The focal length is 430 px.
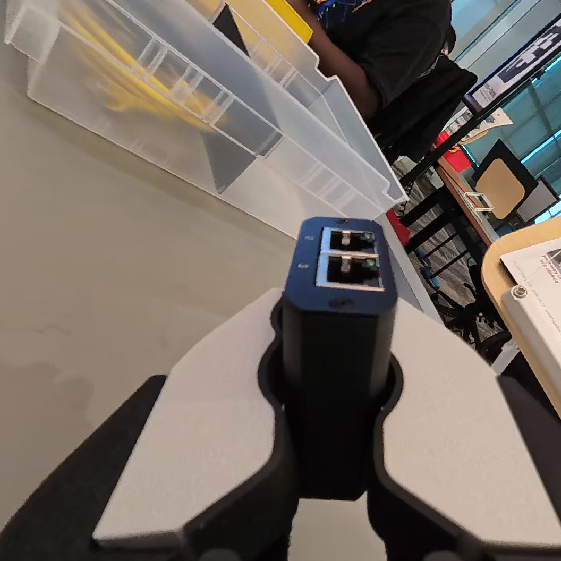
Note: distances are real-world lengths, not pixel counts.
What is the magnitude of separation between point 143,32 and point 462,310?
3089 mm

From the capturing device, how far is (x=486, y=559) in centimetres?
5.3

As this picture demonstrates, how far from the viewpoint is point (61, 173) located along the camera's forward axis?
0.261m

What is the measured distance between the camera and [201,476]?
6.9 centimetres

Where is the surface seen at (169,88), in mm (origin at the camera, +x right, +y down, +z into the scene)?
(-62, -112, 289)

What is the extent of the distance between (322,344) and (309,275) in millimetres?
15

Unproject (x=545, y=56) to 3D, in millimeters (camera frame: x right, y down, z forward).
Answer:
(569, -462, 903)

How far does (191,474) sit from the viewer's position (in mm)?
70

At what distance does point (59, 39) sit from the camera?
0.260 metres

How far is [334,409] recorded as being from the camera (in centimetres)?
8.3

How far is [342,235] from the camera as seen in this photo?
10.7 centimetres

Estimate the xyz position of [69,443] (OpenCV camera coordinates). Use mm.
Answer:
(-77, 64, 166)

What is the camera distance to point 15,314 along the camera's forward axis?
0.188m

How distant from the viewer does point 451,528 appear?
56 mm
